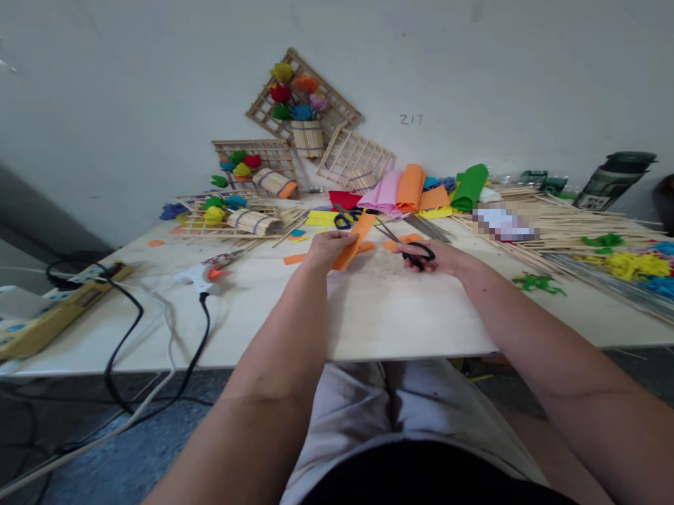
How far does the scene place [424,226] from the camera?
504 millimetres

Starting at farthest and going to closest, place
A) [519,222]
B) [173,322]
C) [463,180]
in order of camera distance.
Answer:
[463,180]
[519,222]
[173,322]

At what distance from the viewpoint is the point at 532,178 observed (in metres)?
0.615

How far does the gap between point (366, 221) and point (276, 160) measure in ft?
1.619

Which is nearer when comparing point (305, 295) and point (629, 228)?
point (305, 295)

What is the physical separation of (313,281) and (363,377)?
0.271 meters

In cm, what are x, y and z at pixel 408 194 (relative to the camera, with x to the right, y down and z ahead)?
(19.1, -20.4, 55.8)

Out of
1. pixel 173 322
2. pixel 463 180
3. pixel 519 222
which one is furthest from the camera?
pixel 463 180

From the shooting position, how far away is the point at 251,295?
1.308ft

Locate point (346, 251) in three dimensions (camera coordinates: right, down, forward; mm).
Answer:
(17, -4, 375)

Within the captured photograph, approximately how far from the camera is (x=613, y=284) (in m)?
0.282

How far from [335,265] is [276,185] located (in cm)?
48.8

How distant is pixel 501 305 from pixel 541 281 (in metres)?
0.151

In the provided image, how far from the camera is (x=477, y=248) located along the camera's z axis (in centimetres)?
41.2

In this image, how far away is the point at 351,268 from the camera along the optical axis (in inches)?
16.30

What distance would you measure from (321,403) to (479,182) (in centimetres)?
75.0

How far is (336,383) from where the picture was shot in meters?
0.376

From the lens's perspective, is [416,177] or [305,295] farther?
[416,177]

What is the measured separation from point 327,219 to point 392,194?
8.06 inches

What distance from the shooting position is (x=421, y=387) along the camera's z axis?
0.381 meters

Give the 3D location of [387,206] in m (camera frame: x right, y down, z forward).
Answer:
(0.136, -0.162, 0.569)

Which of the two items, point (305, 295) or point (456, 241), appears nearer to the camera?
point (305, 295)

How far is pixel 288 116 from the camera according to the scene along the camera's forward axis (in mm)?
588
